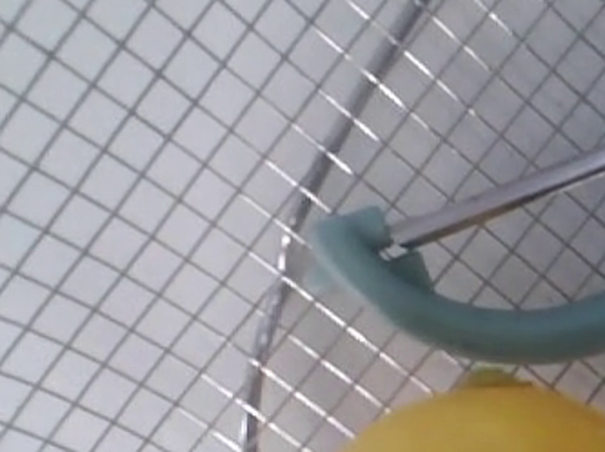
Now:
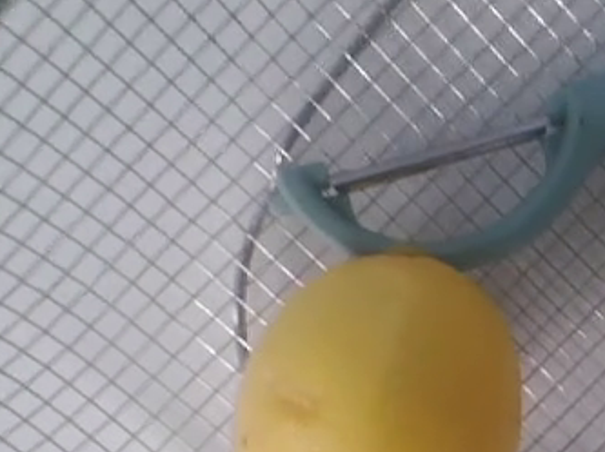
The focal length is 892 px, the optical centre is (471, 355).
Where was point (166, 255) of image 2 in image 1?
[155, 366]
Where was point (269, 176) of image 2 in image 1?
[297, 236]
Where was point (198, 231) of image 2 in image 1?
[200, 326]
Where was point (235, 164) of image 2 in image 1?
[245, 225]
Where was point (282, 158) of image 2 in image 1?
[310, 206]
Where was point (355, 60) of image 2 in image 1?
[410, 49]
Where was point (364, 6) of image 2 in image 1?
out of view
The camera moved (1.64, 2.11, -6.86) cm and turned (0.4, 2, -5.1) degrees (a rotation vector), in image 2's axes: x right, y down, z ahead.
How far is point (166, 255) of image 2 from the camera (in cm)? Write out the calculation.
In image 1: (155, 366)
Lens distortion: small
Without the rotation = (155, 366) rotated by (-0.4, -2, 5.1) degrees = (120, 343)
Parallax in y = 343 − 255 = 88 px
Pixels from centre = 343 − 355 = -12 px
Depth = (focal length × move down − pixels from centre × move ahead) / parallax = (892 × 2.11 − (-12) × (-6.86)) / 88 = (1882.12 − 82.32) / 88 = 1799.8 / 88 = 20.5 cm
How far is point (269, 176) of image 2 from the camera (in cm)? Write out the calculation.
In image 1: (297, 236)
Lens distortion: small
Without the rotation = (297, 236) rotated by (-0.4, -2, 5.1) degrees = (276, 225)
Parallax in y = 225 − 176 = 49 px
Pixels from centre = 225 − 355 = -130 px
Depth = (focal length × move down − pixels from centre × move ahead) / parallax = (892 × 2.11 − (-130) × (-6.86)) / 49 = (1882.12 − 891.8) / 49 = 990.32 / 49 = 20.2 cm
